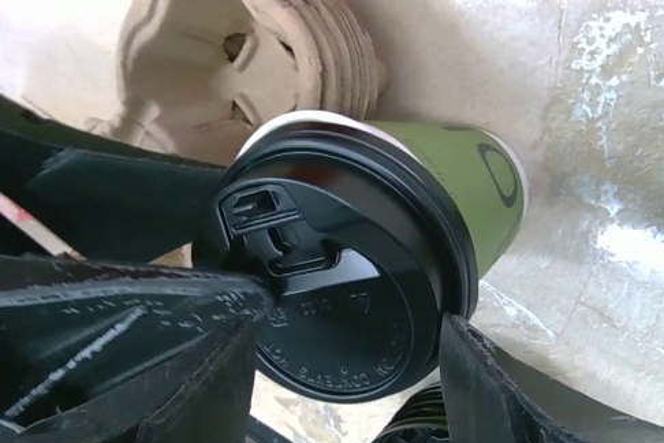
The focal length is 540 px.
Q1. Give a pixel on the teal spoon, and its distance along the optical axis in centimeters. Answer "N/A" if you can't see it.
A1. N/A

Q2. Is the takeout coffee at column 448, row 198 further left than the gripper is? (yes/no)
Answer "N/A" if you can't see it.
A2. No

